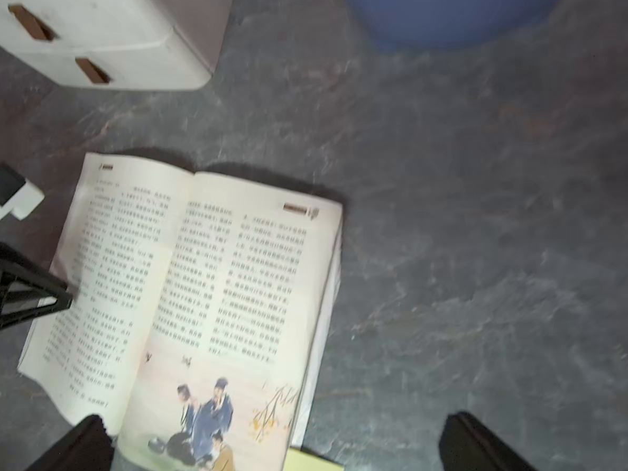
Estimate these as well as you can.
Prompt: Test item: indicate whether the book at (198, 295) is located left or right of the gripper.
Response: Left.

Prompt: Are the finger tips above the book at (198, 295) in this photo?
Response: No.

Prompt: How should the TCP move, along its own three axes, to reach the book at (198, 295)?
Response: 72 mm to the left, 112 mm down, 215 mm forward.

